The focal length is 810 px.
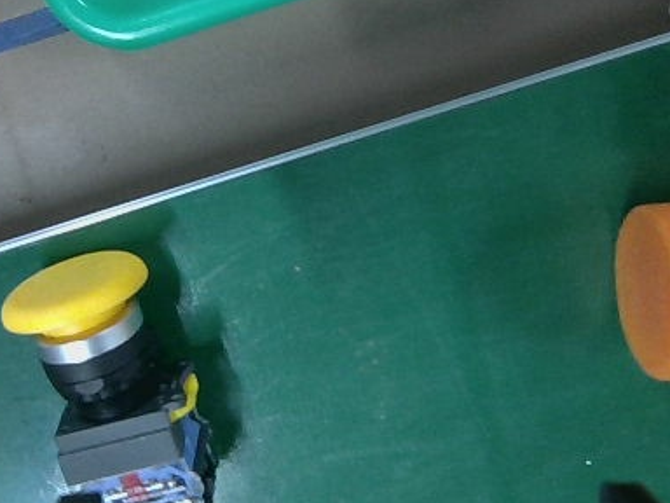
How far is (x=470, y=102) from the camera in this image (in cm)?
22.5

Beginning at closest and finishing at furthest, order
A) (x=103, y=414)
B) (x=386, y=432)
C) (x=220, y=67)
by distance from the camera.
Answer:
(x=103, y=414), (x=386, y=432), (x=220, y=67)

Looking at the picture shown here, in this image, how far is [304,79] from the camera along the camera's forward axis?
28.8cm

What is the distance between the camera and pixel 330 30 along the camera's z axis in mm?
285

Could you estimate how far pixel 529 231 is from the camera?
0.231 m

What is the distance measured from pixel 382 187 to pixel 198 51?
10.0 cm

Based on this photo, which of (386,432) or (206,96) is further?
(206,96)

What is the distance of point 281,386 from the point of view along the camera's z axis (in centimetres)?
23.9

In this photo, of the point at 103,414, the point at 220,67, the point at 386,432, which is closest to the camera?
the point at 103,414

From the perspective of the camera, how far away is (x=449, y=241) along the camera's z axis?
0.759 feet

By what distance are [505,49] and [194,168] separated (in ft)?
0.390

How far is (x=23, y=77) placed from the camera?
28.5 cm

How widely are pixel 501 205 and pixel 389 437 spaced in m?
0.075

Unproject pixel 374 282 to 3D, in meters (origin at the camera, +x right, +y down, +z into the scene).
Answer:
(0.011, 0.009, 0.233)

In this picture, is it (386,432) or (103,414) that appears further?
(386,432)

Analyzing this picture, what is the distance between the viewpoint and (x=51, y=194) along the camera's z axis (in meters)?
0.294

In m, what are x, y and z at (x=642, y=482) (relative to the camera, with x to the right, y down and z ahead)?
(0.090, 0.068, 0.247)

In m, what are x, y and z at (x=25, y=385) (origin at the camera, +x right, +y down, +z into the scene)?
(-0.091, 0.039, 0.237)

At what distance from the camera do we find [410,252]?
232 mm

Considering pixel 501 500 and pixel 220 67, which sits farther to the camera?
pixel 220 67

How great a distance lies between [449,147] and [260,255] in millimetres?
61

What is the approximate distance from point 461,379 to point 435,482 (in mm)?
32

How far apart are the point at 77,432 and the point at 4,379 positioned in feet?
0.139
